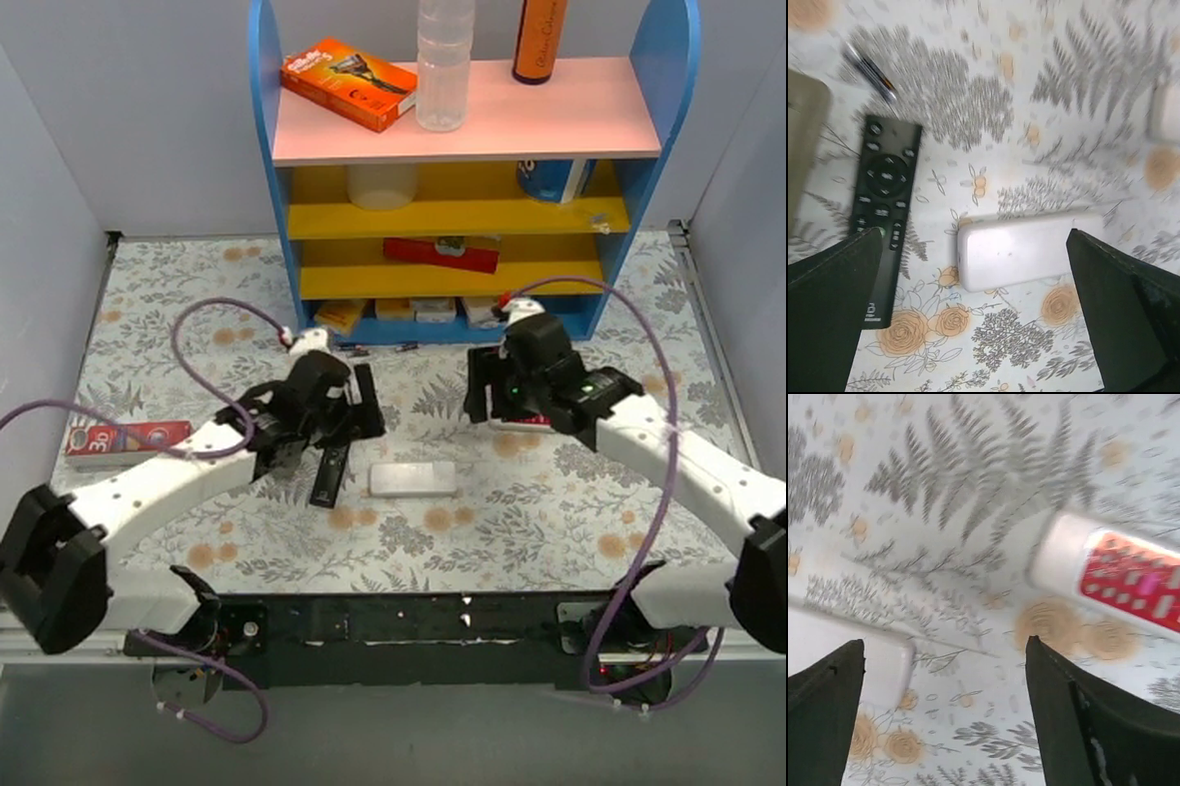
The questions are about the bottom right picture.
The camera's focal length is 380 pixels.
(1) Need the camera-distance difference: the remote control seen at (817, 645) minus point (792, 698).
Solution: 0.184 metres.
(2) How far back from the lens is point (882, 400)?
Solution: 0.263 metres.
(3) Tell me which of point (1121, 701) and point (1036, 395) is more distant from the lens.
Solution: Point (1036, 395).
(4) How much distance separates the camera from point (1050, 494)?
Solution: 0.257 metres.
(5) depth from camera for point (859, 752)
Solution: 0.291 metres.
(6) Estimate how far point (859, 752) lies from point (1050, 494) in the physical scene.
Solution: 0.241 metres.
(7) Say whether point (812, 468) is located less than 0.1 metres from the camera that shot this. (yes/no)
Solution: No.
